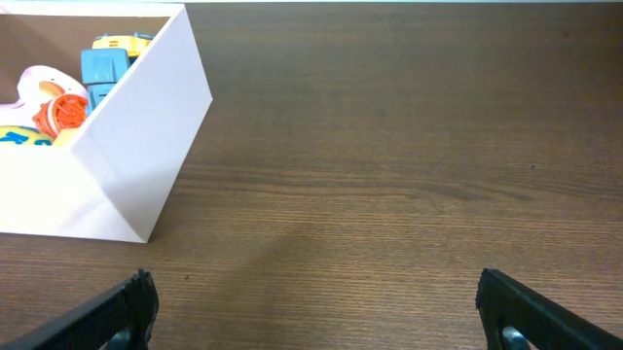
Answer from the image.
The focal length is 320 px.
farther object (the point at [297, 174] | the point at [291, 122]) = The point at [291, 122].
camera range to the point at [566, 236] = 24 cm.
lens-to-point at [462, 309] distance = 21 cm.
